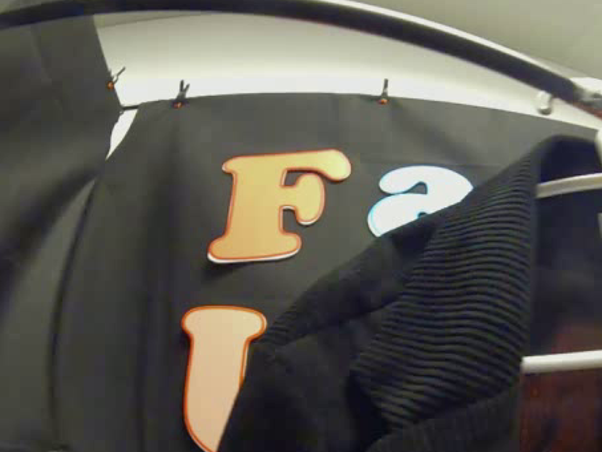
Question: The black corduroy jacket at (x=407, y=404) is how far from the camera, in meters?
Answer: 0.122 meters

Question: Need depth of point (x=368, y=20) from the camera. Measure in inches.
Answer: 8.0 inches

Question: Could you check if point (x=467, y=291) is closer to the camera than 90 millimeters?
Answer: no

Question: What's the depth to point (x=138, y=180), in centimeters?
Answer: 104.2 centimeters

